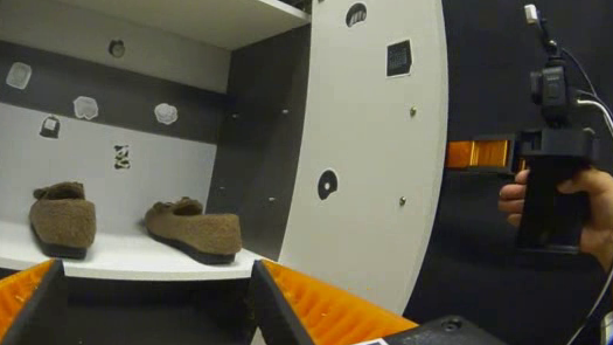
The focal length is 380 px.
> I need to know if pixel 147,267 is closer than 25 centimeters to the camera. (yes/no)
No.
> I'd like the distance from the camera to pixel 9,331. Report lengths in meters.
Looks like 0.076 meters.
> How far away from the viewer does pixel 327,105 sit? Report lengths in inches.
About 19.7 inches.
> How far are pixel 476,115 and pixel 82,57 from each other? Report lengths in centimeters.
Roughly 103.3 centimeters in a straight line.
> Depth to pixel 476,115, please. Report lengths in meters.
The camera is 1.023 meters from pixel 476,115.
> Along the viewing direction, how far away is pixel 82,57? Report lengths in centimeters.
Pixel 82,57 sits about 54.6 centimeters away.
